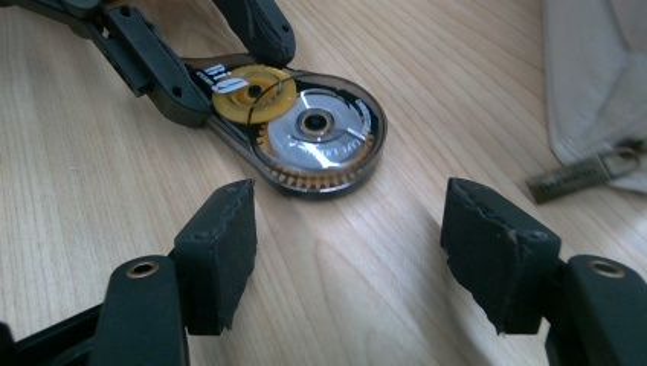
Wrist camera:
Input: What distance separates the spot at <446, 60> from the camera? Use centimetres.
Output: 15.1
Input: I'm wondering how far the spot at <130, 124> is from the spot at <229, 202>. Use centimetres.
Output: 8.5
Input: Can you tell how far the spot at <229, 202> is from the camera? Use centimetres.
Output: 7.5
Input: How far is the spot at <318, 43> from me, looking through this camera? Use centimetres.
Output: 15.8
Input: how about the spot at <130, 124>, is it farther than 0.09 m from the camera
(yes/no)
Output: yes
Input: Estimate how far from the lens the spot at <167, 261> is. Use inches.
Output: 2.4
